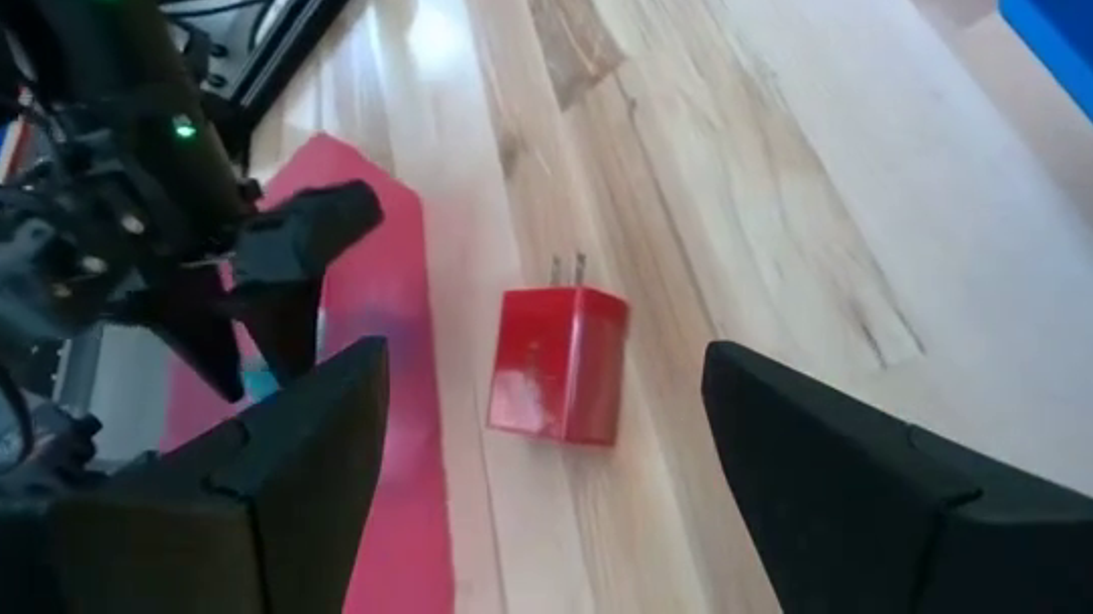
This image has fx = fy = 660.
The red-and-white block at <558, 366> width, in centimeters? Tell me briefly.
The width of the red-and-white block at <558, 366> is 4.9 centimeters.

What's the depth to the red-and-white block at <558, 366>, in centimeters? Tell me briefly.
In this image, the depth of the red-and-white block at <558, 366> is roughly 23.9 centimeters.

